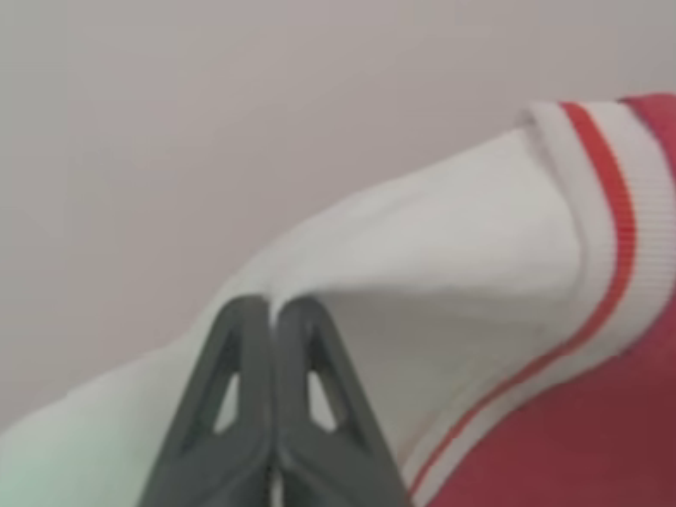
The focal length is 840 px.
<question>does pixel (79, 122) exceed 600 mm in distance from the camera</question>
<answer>Nope</answer>
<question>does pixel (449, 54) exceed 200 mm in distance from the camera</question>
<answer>Yep</answer>
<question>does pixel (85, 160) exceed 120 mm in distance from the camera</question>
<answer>Yep</answer>
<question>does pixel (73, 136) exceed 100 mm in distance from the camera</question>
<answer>Yep</answer>
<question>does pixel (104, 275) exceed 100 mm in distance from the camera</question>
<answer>Yep</answer>
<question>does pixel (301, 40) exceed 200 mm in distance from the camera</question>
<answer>Yep</answer>
